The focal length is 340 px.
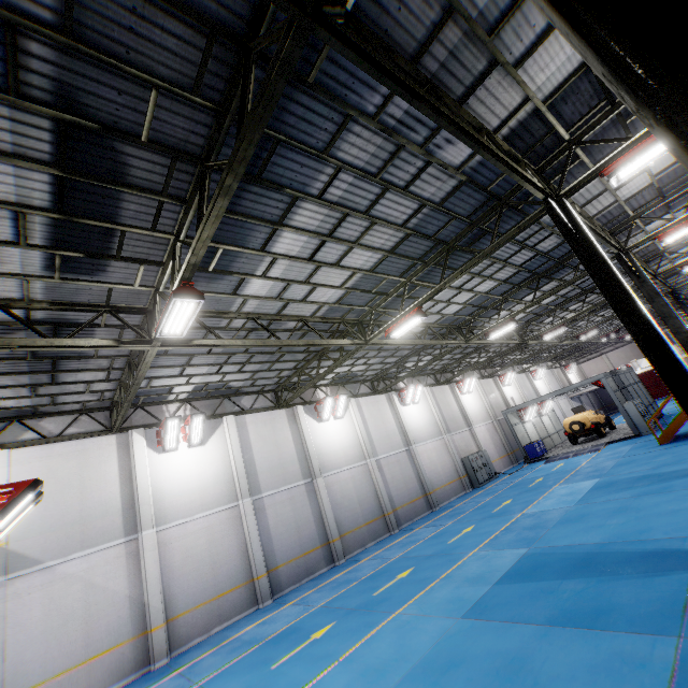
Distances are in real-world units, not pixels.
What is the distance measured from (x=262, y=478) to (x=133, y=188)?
13908mm

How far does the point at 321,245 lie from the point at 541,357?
40035mm

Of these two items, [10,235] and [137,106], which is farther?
[10,235]

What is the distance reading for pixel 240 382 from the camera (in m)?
16.4

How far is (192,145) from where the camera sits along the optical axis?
18.5 feet

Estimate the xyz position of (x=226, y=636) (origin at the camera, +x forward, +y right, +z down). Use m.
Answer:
(11.85, -4.06, 10.09)

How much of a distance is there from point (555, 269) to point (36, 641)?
920 inches

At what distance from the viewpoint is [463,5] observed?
16.6 feet

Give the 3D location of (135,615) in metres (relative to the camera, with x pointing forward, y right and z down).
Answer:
(11.70, -7.08, 9.23)

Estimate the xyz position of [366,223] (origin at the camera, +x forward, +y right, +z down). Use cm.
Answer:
(878, 56, -309)

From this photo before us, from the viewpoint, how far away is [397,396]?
24984 mm

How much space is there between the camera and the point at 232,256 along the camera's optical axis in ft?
27.4

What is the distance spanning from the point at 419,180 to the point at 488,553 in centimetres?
1140

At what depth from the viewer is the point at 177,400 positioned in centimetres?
1581

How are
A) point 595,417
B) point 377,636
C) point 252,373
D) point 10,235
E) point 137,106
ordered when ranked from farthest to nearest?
point 595,417 > point 252,373 > point 377,636 > point 10,235 > point 137,106

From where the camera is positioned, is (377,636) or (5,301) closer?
(5,301)

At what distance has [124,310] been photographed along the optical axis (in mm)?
8617

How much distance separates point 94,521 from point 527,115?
1762 centimetres

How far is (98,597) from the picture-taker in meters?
11.4

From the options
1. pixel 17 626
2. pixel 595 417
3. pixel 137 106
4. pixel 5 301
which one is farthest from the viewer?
pixel 595 417

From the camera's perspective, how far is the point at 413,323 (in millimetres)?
12203

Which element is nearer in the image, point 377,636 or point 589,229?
point 377,636

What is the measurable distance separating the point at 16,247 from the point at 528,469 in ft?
96.4
